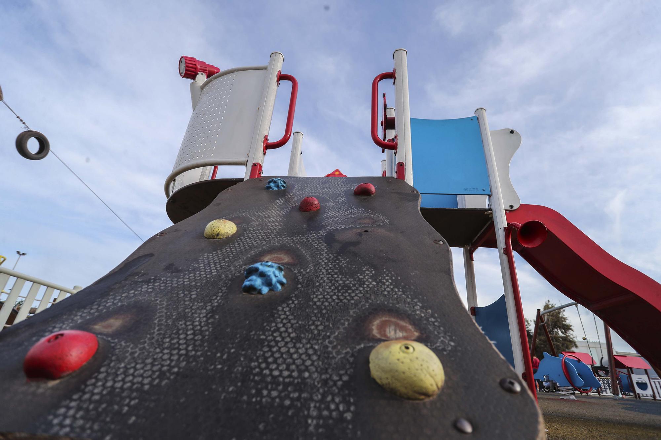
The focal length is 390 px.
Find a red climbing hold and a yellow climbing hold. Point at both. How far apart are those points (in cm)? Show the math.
Red climbing hold: at (59, 354), depth ≈ 54.4 cm
Yellow climbing hold: at (406, 369), depth ≈ 53.4 cm
Offset across the image ≈ 48.1 cm
Depth offset = 54.4 - 53.4 = 1.0 cm
Total distance = √(offset across the image² + depth offset²) = √(48.1² + 1.0²) = 48.1 cm
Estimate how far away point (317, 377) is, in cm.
56.2
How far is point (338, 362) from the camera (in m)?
0.585
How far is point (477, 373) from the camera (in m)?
0.554
